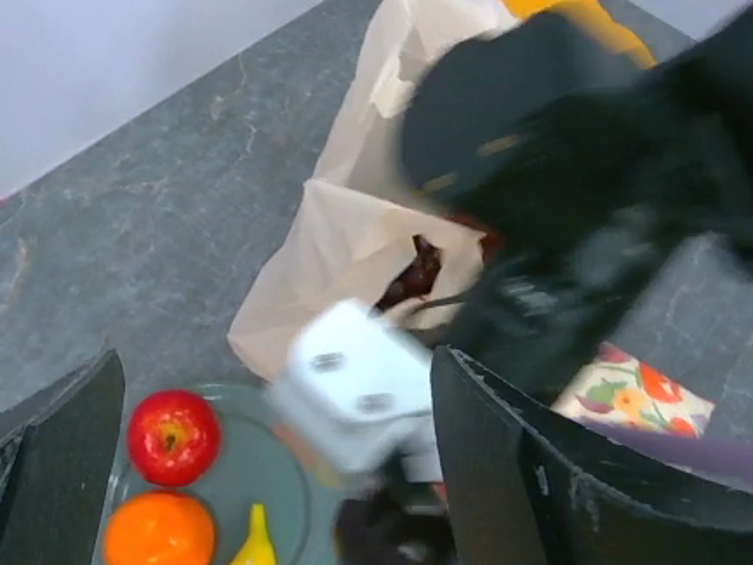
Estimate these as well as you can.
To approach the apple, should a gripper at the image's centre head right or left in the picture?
Left.
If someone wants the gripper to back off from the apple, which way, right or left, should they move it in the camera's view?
Right.
